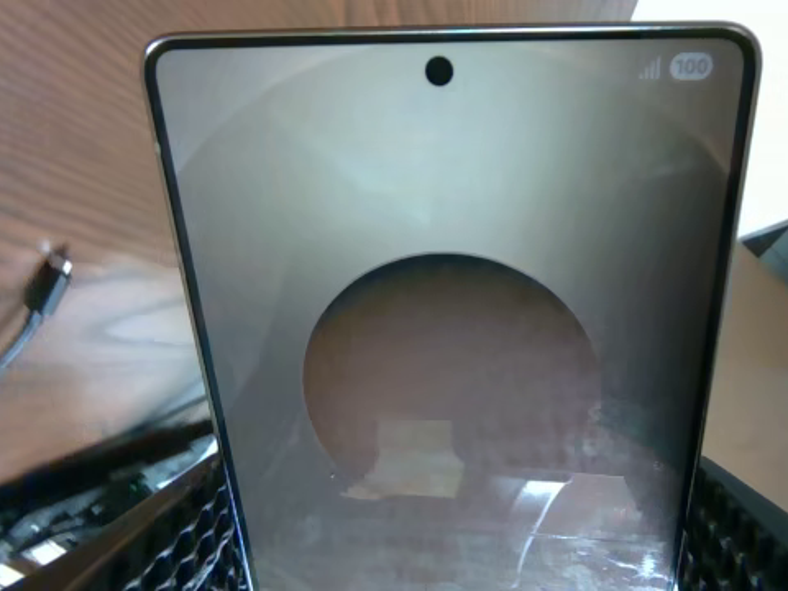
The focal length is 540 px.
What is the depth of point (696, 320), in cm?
7.6
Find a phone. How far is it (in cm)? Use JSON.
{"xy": [453, 189], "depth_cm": 7.1}
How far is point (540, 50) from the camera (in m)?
0.07
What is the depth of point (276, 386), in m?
0.08
